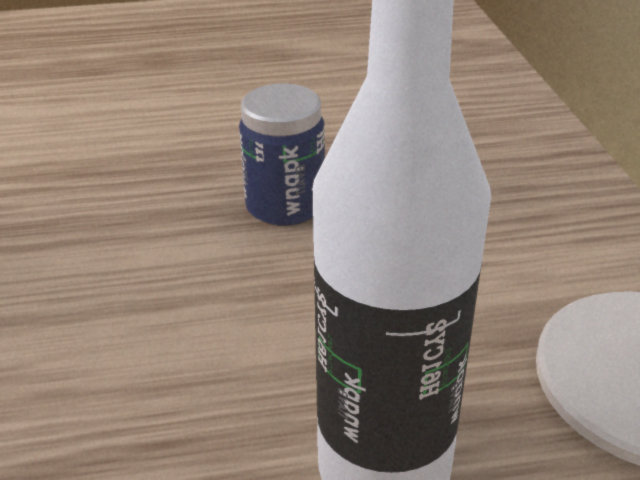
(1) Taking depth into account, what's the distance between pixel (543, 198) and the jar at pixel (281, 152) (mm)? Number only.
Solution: 230
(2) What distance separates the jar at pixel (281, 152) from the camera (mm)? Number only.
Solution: 586
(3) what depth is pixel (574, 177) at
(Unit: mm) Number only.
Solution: 686
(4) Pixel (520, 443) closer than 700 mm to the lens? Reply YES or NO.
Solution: YES.
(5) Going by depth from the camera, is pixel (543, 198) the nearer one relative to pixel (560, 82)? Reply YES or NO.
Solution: YES.
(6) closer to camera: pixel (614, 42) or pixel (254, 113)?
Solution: pixel (254, 113)
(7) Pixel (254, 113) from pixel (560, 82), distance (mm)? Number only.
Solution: 2379
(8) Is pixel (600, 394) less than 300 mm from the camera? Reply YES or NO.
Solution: NO.
